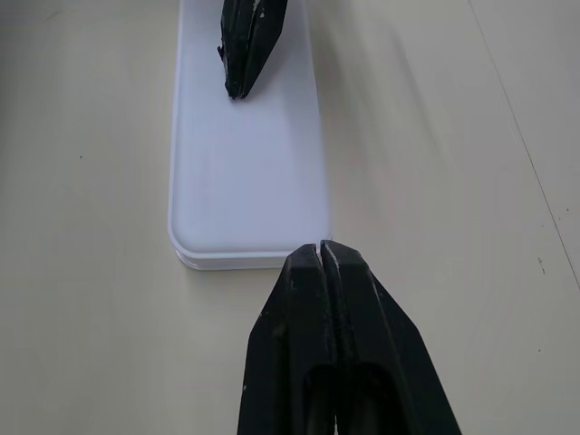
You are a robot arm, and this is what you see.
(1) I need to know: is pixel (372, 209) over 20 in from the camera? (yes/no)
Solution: No.
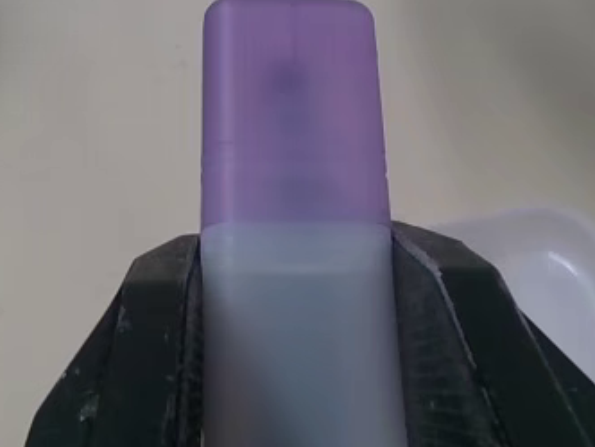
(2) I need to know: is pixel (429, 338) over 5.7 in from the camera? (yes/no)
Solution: No.
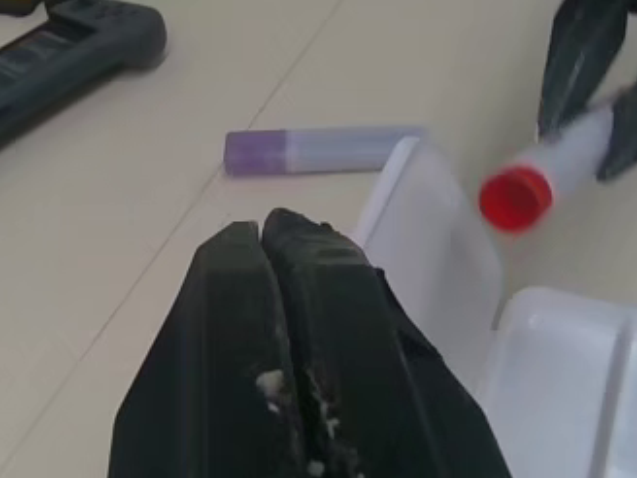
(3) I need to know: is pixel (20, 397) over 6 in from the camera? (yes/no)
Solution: Yes.
